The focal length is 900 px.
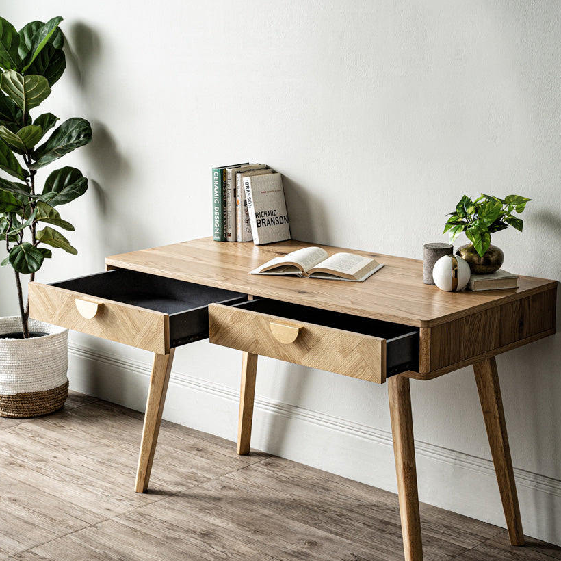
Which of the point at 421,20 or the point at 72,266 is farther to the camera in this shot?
the point at 72,266

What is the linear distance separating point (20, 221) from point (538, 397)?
2049mm

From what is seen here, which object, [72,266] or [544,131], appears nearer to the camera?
[544,131]

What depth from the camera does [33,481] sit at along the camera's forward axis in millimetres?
2684

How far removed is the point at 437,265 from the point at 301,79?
32.4 inches

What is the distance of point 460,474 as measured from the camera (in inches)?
97.4

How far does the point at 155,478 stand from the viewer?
271 cm

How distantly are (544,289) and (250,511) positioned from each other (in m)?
1.00

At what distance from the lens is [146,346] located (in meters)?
2.20

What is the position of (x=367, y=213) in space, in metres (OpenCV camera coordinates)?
(0.25, -0.19, 2.55)

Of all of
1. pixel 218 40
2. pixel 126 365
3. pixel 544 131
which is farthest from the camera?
pixel 126 365

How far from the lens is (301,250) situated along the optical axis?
238 centimetres

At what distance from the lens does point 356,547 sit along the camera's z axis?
2285 millimetres

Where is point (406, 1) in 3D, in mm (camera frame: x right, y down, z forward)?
(329, -727, 2351)

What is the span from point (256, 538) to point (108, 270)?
863mm

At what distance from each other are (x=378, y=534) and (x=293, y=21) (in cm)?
146

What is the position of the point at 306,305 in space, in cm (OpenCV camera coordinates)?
(6, 6, 209)

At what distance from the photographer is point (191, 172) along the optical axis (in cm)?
296

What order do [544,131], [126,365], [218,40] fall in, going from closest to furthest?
[544,131] → [218,40] → [126,365]

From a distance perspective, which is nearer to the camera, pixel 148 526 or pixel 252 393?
pixel 148 526

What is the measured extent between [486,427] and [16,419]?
174cm

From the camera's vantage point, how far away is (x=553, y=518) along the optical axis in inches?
91.1

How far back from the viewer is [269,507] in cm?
250
